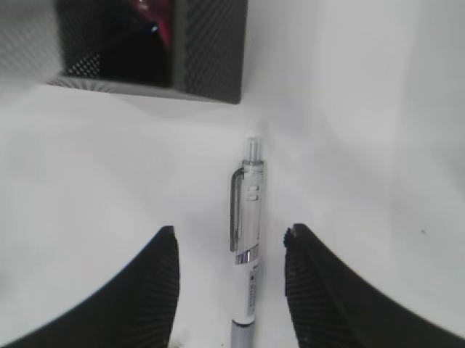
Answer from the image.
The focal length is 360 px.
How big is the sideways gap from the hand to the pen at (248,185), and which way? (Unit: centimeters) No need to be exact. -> 1 right
